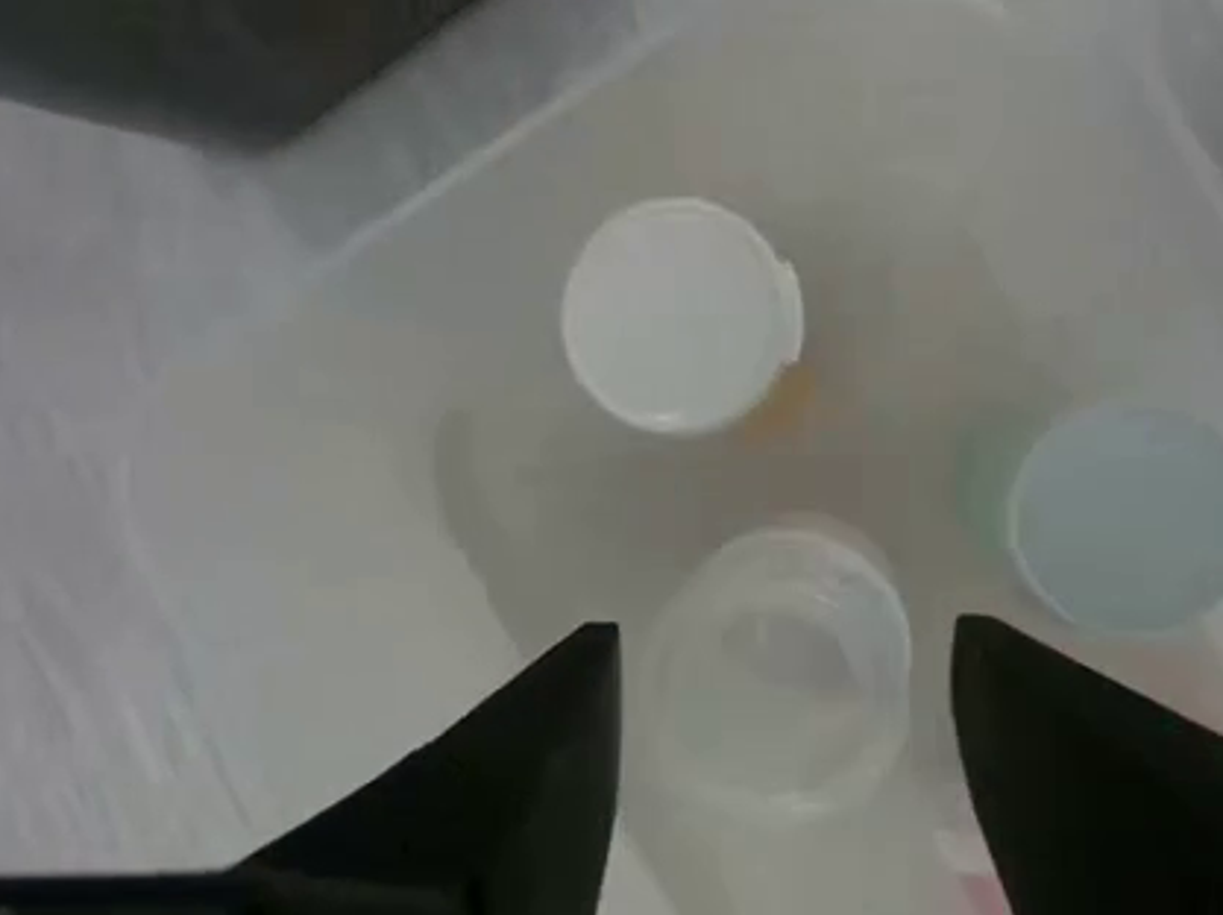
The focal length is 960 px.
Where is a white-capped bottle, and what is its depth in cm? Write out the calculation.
Position in the image: (681, 318)
Edges: (592, 231), (762, 401)
Size in the image = sqrt((762 - 592)^2 + (401 - 231)^2) = 240 px
Actual size ≈ 2.8 cm
Distance from the camera = focal length * actual size / size in the image = 960 * 2.8 / 240 = 11.2 cm
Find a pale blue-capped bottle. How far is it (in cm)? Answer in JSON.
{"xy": [1130, 514], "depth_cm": 10.4}
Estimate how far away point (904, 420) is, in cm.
16.8
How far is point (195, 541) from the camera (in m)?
0.190
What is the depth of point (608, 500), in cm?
17.7
